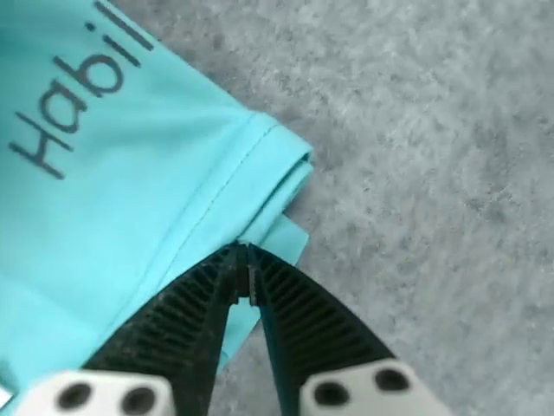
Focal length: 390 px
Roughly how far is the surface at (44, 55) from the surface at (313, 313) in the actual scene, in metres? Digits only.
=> 0.113
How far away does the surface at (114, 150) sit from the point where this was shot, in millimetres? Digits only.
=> 136
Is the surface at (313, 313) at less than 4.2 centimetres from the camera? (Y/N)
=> N
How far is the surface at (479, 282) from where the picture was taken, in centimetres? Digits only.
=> 17.0
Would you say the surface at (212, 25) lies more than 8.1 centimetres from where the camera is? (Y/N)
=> Y
